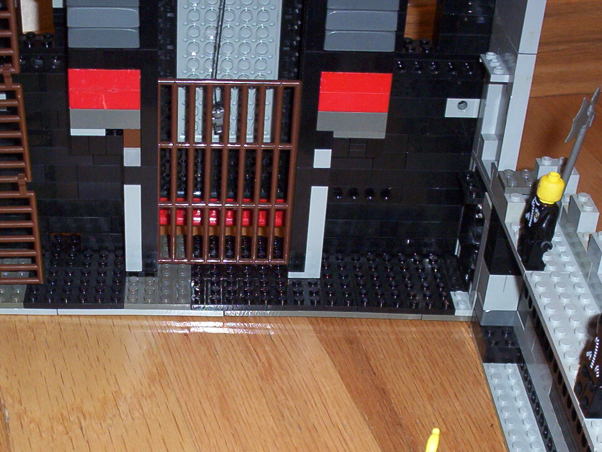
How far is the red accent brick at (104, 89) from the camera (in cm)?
53.6
